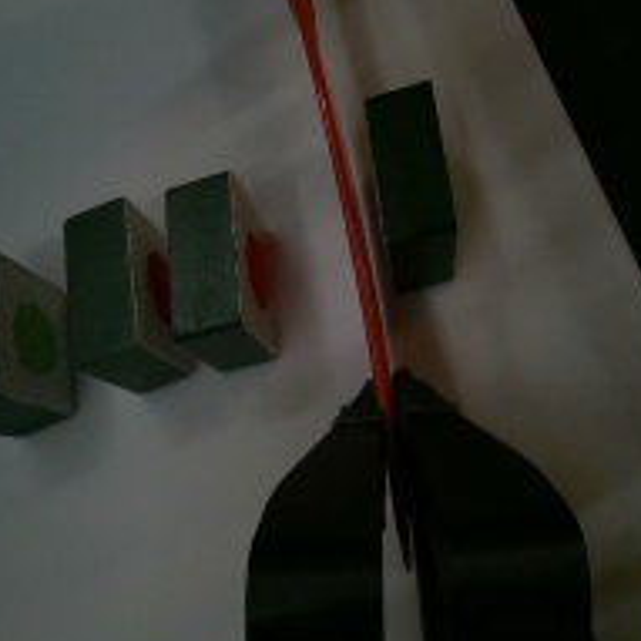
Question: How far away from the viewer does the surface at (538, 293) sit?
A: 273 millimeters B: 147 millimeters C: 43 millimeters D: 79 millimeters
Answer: B

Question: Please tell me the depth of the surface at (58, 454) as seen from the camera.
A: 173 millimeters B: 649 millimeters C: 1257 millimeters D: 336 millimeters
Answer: A

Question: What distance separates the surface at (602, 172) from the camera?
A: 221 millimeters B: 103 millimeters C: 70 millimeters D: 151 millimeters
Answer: D

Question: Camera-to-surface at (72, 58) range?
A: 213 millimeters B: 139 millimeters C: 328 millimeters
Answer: A

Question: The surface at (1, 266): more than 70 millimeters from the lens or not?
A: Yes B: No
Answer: A

